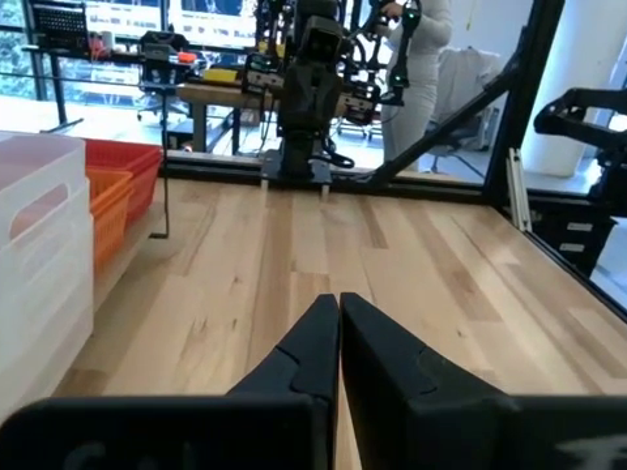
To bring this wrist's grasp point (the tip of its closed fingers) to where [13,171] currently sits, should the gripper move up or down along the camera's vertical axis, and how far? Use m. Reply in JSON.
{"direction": "up", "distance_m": 0.062}

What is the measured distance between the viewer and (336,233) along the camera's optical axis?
0.61 metres

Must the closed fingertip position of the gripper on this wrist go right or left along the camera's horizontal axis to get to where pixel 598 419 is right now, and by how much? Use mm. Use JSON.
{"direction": "right", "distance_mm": 18}

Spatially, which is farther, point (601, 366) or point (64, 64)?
point (64, 64)

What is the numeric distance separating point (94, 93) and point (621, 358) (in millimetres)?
3972

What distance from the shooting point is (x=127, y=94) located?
350.8 centimetres

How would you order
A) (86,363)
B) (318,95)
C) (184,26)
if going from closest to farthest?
(86,363) < (318,95) < (184,26)

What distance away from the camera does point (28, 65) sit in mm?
3507

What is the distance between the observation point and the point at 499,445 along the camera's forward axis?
0.04 metres

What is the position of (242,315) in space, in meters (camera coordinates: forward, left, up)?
(0.407, 0.069, -0.078)

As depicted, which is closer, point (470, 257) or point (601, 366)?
point (601, 366)

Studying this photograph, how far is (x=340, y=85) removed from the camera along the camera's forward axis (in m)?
0.56

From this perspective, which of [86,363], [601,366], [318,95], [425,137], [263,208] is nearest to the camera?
[86,363]

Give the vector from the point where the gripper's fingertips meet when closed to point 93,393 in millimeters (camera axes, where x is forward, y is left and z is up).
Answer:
(190, 167, -96)

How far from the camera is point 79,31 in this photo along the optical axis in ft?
10.76

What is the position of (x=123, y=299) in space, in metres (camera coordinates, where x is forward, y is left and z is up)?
(0.408, 0.188, -0.064)

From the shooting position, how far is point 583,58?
3513mm

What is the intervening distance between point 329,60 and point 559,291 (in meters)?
0.41

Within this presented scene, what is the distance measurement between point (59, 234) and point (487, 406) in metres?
0.25

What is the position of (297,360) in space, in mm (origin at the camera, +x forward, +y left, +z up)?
(69, 3, -21)

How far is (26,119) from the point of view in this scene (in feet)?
10.80

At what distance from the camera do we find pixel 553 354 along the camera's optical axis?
0.40m

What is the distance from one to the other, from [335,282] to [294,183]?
1.011 feet

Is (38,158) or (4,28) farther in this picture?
(4,28)

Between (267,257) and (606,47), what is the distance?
4.12m

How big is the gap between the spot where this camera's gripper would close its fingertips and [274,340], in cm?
28.1

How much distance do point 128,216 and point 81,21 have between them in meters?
3.66
